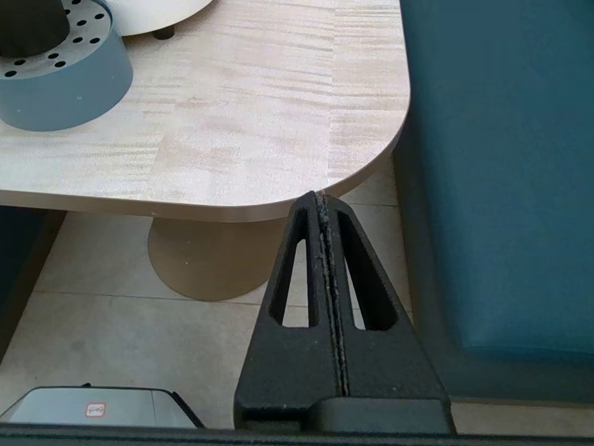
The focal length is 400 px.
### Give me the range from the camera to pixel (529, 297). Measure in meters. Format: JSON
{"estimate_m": 0.594}

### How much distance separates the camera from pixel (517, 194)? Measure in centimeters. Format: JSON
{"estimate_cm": 68.3}

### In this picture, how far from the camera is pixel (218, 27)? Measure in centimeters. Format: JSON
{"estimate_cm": 39.2}

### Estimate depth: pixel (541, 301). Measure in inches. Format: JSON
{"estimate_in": 23.2}

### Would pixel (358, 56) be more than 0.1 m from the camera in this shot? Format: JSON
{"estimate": true}

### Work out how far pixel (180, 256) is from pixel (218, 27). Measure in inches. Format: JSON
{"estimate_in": 29.3}

